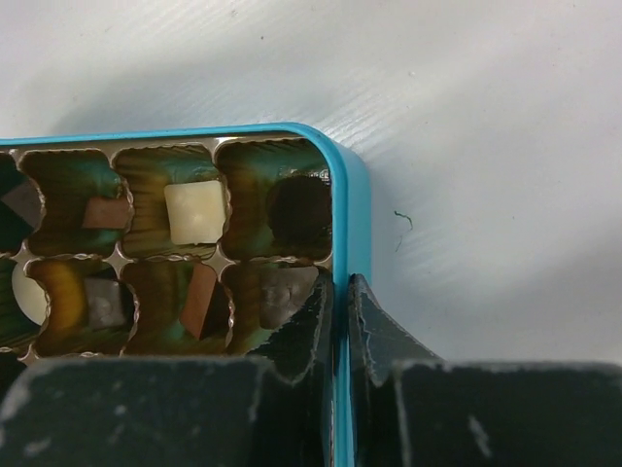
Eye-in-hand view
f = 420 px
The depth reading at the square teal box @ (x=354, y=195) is fifteen centimetres.
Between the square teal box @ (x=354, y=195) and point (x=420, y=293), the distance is six centimetres.
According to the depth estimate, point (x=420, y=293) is eighteen centimetres from the camera.
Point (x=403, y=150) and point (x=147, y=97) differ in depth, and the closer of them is point (x=403, y=150).
